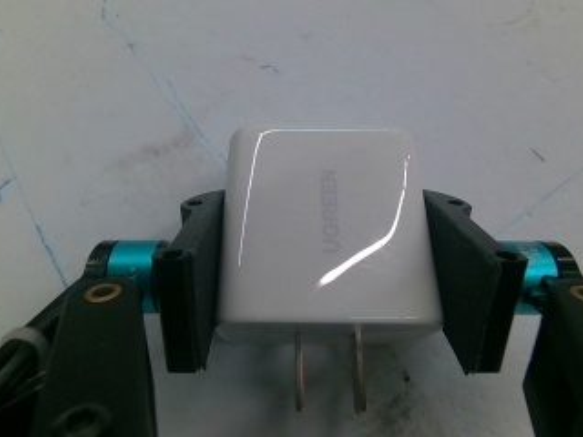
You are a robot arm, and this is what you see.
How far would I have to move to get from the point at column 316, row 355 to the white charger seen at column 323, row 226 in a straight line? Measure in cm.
3.1 cm

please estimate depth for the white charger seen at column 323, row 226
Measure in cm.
8.5 cm

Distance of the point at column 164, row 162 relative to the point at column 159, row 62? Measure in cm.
4.5 cm

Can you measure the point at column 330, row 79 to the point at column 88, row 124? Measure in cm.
8.4 cm

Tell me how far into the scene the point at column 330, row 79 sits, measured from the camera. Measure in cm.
14.1 cm

